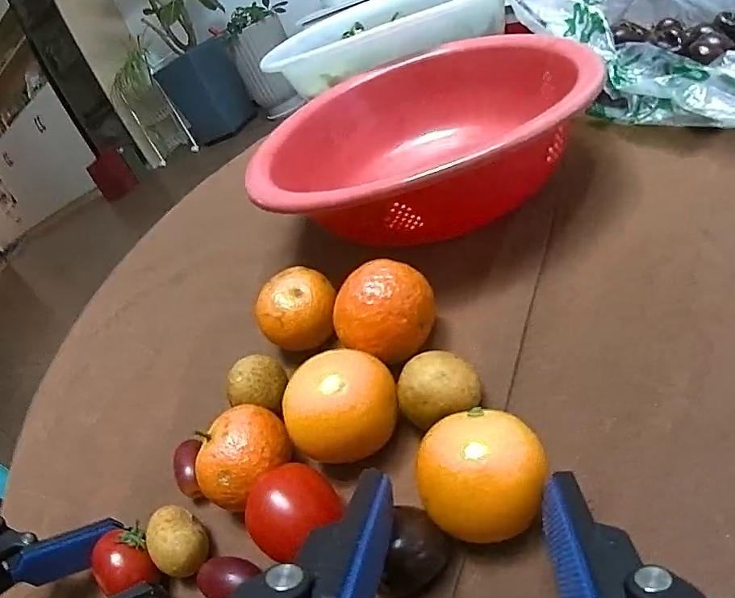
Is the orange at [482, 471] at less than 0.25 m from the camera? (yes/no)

yes

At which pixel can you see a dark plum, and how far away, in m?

[413, 556], 0.12 m

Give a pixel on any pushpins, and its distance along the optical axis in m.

I don't see the pushpins anywhere in the frame.

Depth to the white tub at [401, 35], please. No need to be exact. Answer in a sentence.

As far as I can tell, the white tub at [401, 35] is 0.31 m from the camera.

